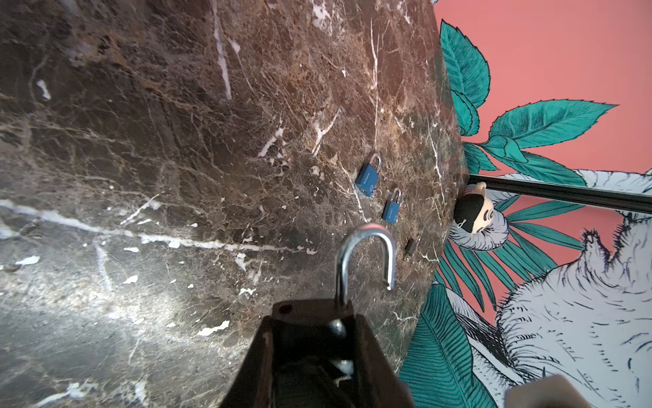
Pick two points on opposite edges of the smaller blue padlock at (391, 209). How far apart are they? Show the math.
Physical size ≈ 6.6 cm
Opposite edges: (388, 222), (397, 188)
Size in pixels = √((397 − 388)² + (222 − 188)²) = 35 px
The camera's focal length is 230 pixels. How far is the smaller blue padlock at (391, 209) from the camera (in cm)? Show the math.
Distance from the camera = focal length × physical size ÷ size in pixels = 230 × 6.6 ÷ 35 = 43.4 cm
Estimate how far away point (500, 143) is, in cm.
65.2
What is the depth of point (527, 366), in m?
0.567
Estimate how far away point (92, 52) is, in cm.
14.2
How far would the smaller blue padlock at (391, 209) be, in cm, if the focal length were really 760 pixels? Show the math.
Distance from the camera = focal length × physical size ÷ size in pixels = 760 × 6.6 ÷ 35 = 143.3 cm
